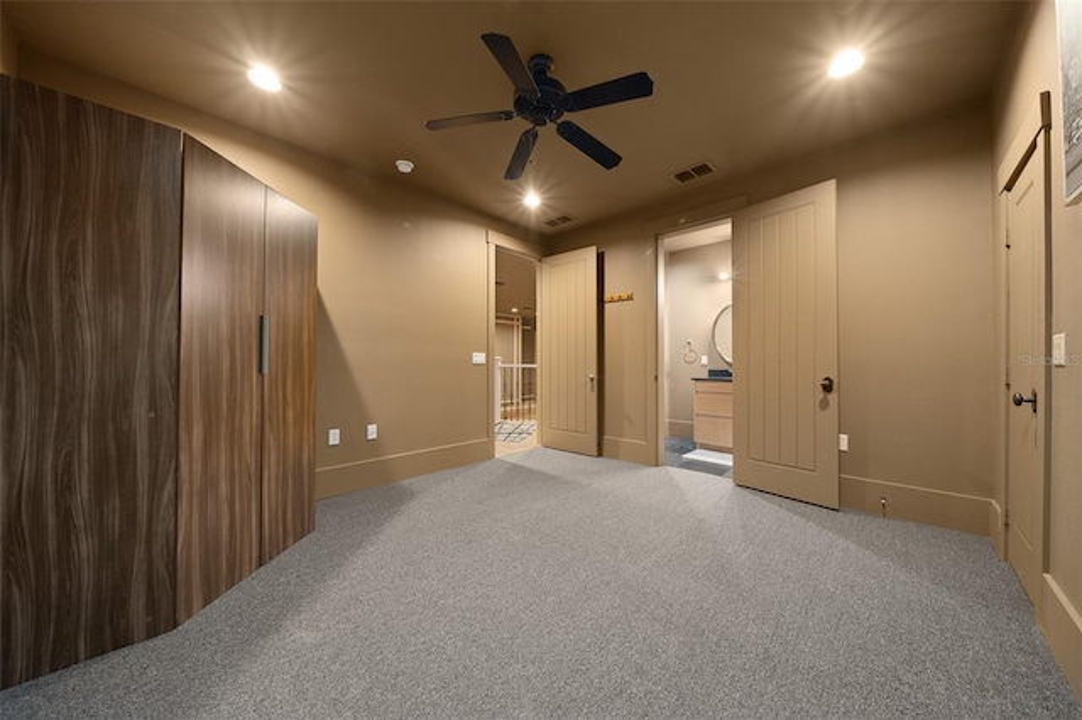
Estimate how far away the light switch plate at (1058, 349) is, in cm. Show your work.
Opposite edges: (1059, 332), (1059, 366)
Real size ≈ 12.5 cm
Size in the image = 366 - 332 = 34 px
Focal length ≈ 380 px
Distance from the camera = focal length * real size / size in the image = 380 * 12.5 / 34 = 139.7 cm
